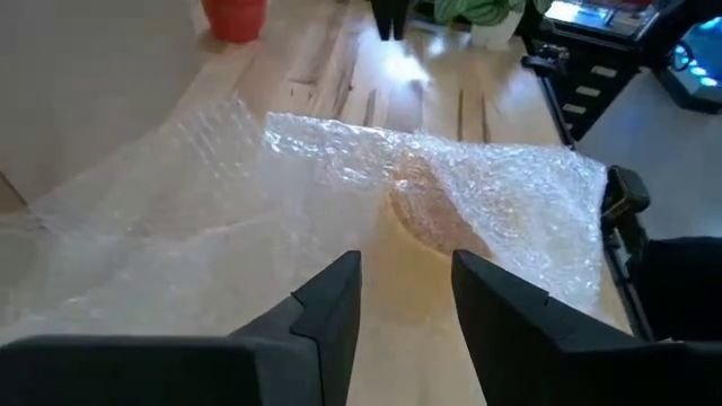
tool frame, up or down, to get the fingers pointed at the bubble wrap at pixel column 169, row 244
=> down
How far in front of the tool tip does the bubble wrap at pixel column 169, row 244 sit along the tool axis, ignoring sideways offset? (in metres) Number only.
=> 0.159
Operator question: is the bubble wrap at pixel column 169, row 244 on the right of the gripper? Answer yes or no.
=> No.
